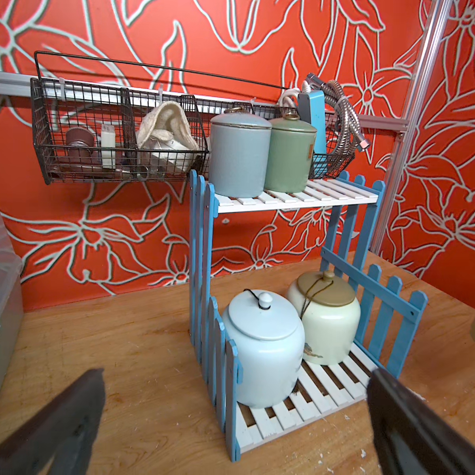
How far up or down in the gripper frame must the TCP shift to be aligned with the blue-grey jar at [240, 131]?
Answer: The TCP, moving up or down in the tool frame to center on the blue-grey jar at [240, 131], needs to go 44 millimetres up.
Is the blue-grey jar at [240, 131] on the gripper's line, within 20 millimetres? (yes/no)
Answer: No
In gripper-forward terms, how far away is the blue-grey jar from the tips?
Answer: Only counting the approach direction, the blue-grey jar is forward of the fingertip plane by 258 millimetres.
